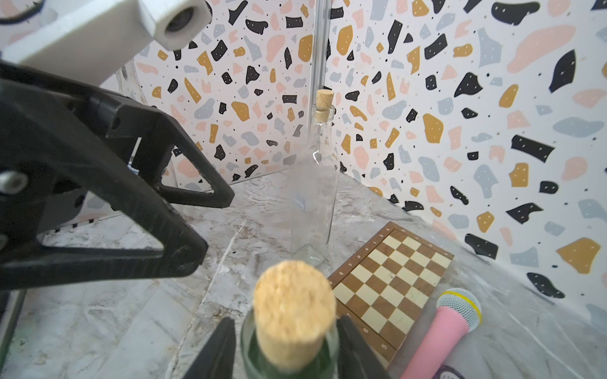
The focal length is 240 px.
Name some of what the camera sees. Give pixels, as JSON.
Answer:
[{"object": "cork", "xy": [293, 313]}]

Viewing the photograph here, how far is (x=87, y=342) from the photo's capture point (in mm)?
294

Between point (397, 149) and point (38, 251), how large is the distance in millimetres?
642

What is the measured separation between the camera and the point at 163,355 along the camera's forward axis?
0.29 metres

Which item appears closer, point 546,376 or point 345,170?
point 546,376

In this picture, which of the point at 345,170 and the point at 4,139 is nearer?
the point at 4,139

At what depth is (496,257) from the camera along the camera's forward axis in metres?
0.49

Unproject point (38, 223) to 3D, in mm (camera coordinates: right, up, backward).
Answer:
(-96, -11, -79)

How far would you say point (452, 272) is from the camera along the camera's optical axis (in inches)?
17.59

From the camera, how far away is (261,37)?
24.27 inches

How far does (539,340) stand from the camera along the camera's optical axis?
0.36 m

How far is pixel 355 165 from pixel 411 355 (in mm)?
495

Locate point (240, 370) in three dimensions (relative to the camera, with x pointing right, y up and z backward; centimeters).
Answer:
(-7.9, -20.7, -28.7)

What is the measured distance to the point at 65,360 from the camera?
10.81 inches

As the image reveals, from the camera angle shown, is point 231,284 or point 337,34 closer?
point 231,284

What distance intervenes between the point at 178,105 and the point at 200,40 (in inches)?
5.88

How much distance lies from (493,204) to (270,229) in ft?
1.42

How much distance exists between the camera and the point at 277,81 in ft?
2.26
